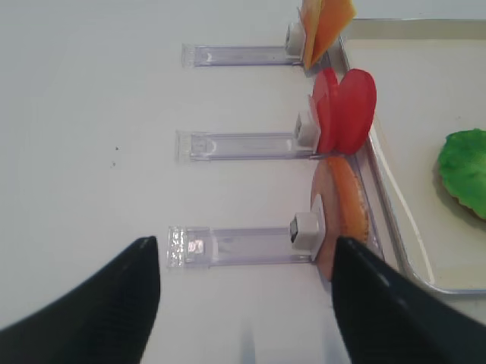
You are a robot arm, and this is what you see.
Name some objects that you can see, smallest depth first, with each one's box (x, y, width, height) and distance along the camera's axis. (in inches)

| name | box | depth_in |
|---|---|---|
| clear plastic rail | [167, 227, 144, 41] | 12.9 |
| red toy tomato slice | [336, 69, 41, 85] | 13.2 |
| red toy tomato slice | [312, 67, 27, 87] | 13.3 |
| green toy lettuce | [438, 129, 48, 90] | 14.4 |
| clear plastic rail | [176, 131, 138, 31] | 15.5 |
| orange toy cheese slice | [309, 0, 47, 67] | 16.6 |
| beige tray | [340, 20, 146, 275] | 18.3 |
| clear plastic rail | [182, 44, 119, 23] | 18.9 |

